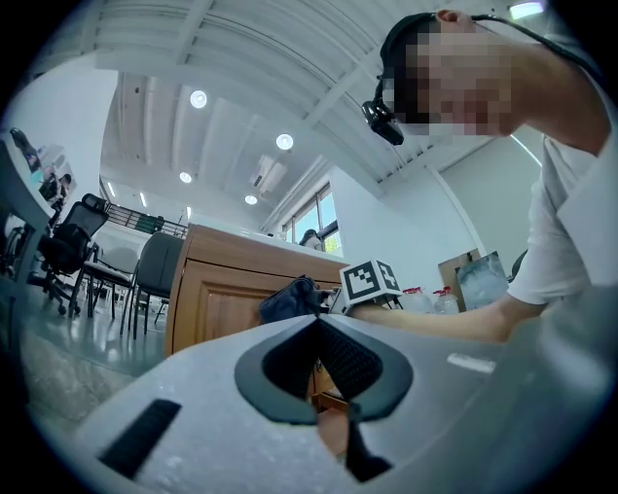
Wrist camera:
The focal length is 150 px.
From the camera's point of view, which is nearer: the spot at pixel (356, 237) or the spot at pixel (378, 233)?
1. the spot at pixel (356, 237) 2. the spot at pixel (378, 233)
2
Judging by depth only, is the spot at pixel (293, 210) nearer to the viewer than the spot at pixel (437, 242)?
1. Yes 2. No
2
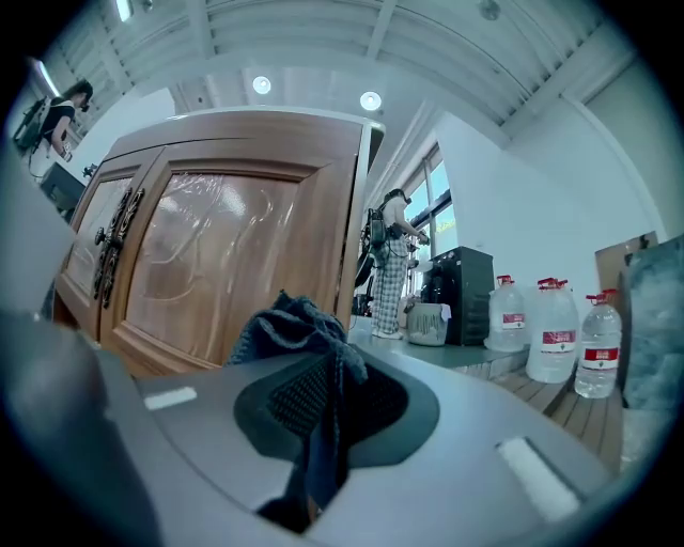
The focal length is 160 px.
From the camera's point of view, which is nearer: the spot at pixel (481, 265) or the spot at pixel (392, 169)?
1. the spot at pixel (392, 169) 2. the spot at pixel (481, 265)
2
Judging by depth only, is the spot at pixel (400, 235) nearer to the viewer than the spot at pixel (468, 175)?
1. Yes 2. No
1
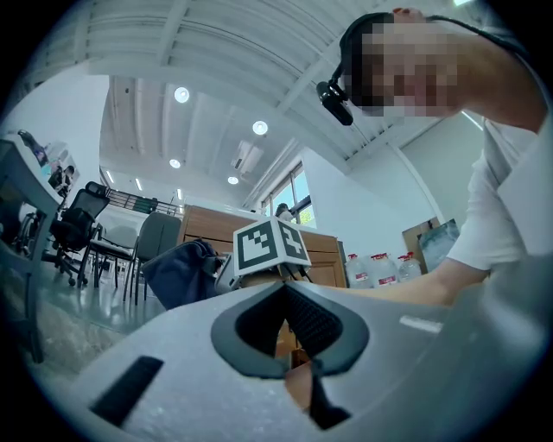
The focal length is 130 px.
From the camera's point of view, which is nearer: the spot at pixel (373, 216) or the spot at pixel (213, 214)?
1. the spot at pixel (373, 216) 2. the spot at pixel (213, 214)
2
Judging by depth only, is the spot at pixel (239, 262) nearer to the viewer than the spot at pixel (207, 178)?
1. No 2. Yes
2
